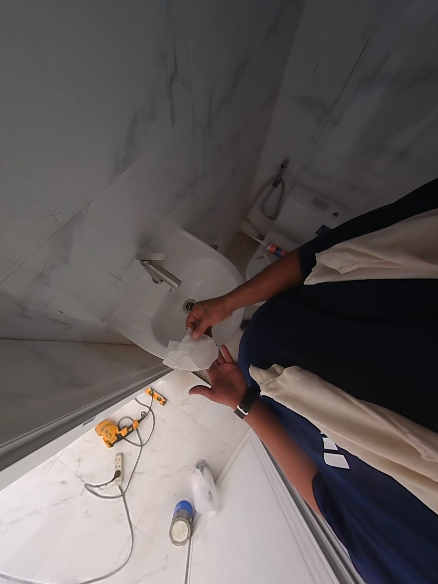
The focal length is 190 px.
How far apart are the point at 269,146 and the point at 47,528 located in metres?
2.543

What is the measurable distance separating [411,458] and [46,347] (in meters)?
0.578

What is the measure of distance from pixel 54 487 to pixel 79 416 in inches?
61.38

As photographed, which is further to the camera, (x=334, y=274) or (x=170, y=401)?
(x=170, y=401)

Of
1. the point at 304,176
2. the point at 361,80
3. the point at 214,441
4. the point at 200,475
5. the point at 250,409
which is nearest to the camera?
the point at 250,409

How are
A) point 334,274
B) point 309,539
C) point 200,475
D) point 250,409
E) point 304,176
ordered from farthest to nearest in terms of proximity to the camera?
1. point 200,475
2. point 304,176
3. point 309,539
4. point 250,409
5. point 334,274

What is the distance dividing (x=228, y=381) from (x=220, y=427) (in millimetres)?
1088

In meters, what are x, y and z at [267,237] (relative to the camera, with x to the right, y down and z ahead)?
(0.316, -0.356, 1.220)

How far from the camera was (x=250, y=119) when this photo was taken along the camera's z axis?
32.41 inches

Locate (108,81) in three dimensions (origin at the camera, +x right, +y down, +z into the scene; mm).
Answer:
(-210, -399, 351)

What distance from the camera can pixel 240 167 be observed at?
45.61 inches

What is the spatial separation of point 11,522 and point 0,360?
5.931 feet

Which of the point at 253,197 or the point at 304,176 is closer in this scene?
the point at 304,176

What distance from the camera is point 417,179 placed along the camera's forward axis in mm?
958

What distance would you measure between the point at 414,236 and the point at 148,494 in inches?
70.25

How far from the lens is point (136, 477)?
1.193 metres

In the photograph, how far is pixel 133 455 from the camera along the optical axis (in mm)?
1214

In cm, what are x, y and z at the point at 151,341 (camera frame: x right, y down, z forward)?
(-21.2, 15.7, 58.3)

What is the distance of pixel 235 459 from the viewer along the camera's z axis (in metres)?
1.219

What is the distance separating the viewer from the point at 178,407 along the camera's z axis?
1.291 meters

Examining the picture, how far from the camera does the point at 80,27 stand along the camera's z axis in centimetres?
29.1

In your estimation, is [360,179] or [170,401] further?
[170,401]

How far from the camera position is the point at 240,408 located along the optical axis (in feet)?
1.396
